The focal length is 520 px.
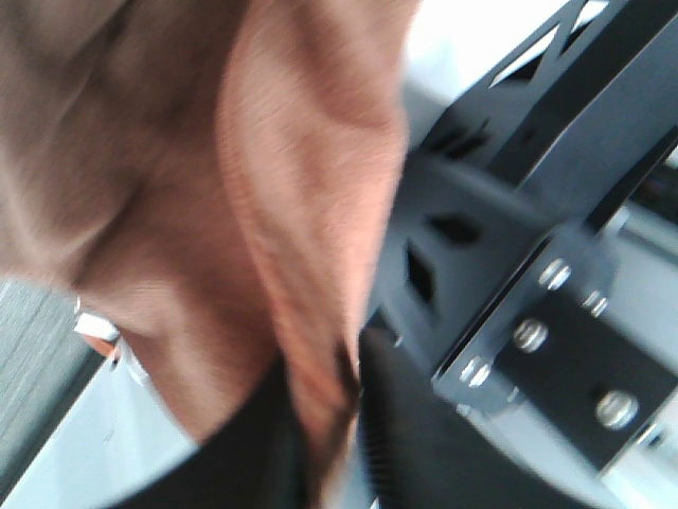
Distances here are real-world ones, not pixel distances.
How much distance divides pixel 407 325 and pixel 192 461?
0.618 feet

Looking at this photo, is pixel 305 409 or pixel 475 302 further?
pixel 475 302

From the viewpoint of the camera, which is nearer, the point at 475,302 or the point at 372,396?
the point at 372,396

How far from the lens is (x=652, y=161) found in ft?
0.950

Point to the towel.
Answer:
[266,191]

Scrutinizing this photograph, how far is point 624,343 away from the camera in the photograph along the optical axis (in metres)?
0.194

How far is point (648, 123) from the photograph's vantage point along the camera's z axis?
10.78 inches

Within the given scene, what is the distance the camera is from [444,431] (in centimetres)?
7.7

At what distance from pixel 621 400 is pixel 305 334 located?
139mm

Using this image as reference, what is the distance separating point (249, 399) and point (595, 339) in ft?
0.526

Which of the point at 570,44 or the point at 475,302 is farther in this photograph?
the point at 570,44

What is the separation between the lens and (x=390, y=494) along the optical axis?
0.260 ft

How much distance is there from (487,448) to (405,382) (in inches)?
0.85

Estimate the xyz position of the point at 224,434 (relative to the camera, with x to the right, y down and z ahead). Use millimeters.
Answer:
(-16, 29, 76)

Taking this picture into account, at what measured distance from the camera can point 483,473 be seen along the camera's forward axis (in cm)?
6.6

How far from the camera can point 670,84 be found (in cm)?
25.9

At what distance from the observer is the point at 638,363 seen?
7.36 inches

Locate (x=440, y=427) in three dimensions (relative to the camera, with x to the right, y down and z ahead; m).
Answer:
(0.015, 0.029, 0.078)
